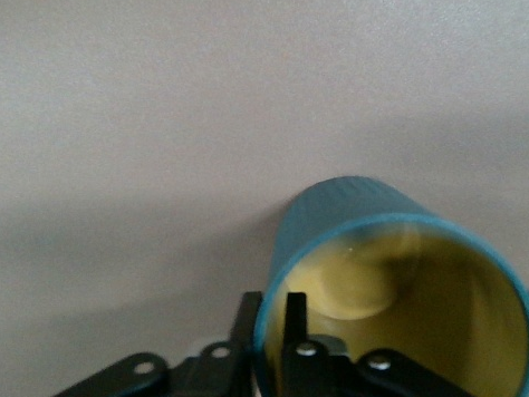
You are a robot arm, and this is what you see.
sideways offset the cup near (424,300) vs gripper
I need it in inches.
Right by 2.6 inches
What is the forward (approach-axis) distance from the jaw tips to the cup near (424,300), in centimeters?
2.8 centimeters
